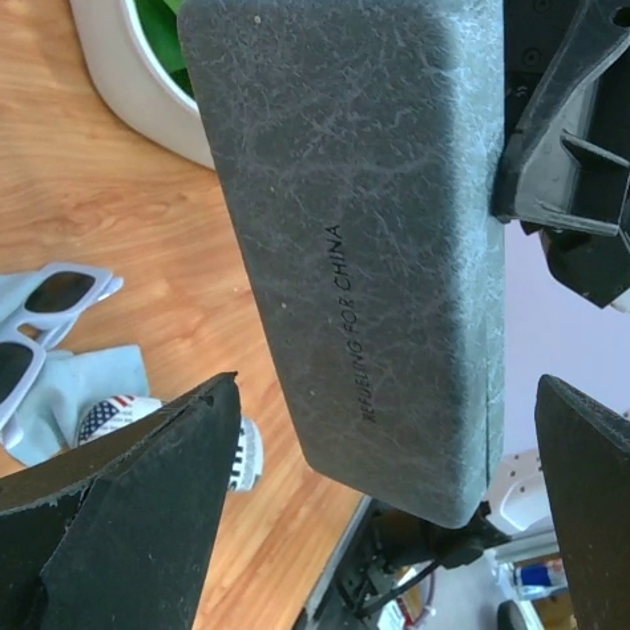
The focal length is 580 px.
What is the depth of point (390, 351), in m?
0.152
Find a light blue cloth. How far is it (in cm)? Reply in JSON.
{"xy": [84, 378], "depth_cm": 36.0}
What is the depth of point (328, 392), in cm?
17.7
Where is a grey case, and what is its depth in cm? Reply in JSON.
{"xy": [350, 85], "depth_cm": 11.1}
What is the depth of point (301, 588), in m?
0.497
